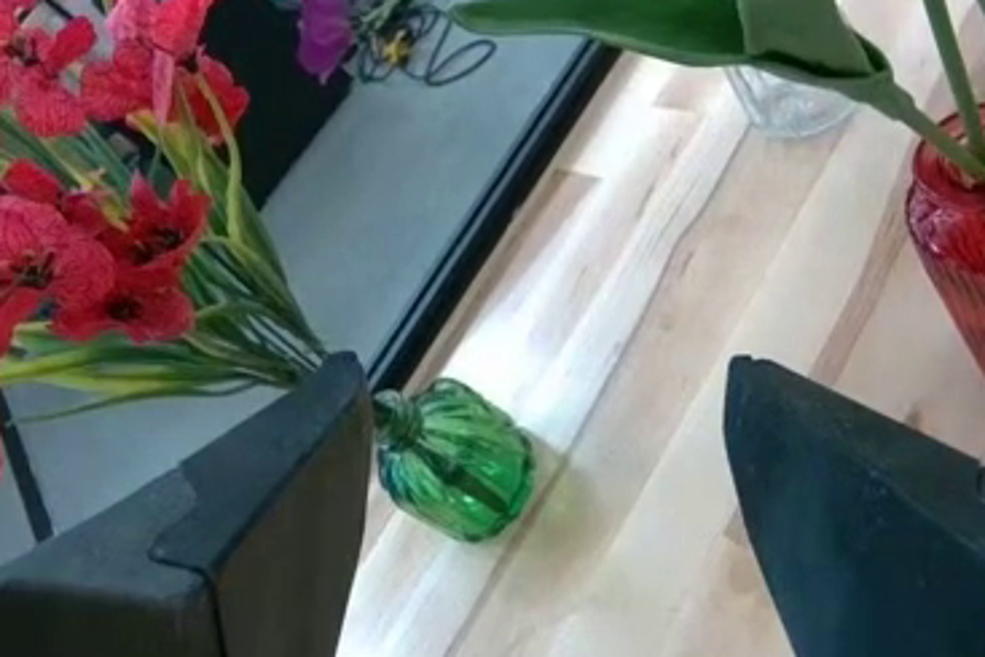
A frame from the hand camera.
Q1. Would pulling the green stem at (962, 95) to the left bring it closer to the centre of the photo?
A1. yes

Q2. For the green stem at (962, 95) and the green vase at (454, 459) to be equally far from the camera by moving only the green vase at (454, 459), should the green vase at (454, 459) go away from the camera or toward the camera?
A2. toward the camera

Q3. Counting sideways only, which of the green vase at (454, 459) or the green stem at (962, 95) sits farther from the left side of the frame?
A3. the green stem

